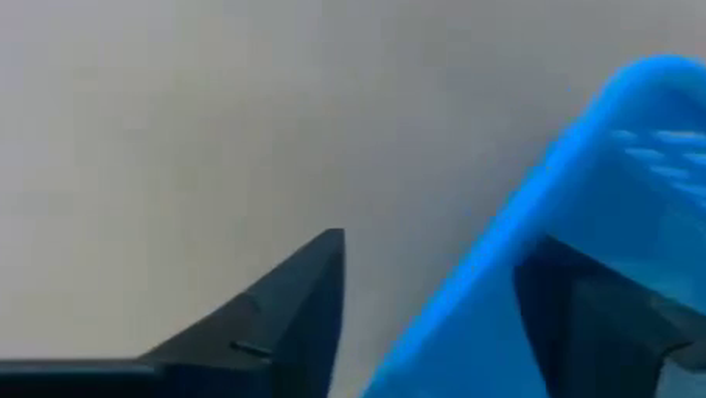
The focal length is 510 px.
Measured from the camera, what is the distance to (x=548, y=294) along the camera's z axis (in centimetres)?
8.9

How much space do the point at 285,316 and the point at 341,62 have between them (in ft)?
0.255

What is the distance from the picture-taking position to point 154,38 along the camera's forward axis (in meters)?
0.136

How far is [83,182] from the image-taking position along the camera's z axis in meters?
0.154

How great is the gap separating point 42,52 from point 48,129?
0.021 meters

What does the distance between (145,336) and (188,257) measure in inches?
1.25

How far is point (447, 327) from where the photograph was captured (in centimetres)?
12.1

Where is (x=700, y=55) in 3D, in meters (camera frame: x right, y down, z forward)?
(0.083, -0.034, 0.113)

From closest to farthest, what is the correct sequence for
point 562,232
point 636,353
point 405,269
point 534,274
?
point 636,353, point 534,274, point 562,232, point 405,269

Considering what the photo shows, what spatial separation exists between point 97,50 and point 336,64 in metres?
0.065

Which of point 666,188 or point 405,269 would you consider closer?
point 666,188

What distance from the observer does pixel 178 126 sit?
0.464 feet

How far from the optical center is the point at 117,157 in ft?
0.482

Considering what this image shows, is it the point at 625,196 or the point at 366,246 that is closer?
the point at 625,196

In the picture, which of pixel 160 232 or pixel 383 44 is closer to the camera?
pixel 383 44

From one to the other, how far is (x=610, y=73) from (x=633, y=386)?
80 mm

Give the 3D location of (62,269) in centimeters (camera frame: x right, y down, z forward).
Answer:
(-8.9, 2.2, 16.5)

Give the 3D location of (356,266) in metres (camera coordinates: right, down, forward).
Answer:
(0.001, 0.019, 0.143)

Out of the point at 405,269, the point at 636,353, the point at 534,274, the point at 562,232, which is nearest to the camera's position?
the point at 636,353

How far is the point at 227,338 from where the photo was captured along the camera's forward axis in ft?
0.211

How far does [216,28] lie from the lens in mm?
132

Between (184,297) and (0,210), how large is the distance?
0.061 metres

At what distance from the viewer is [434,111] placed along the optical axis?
0.420 ft
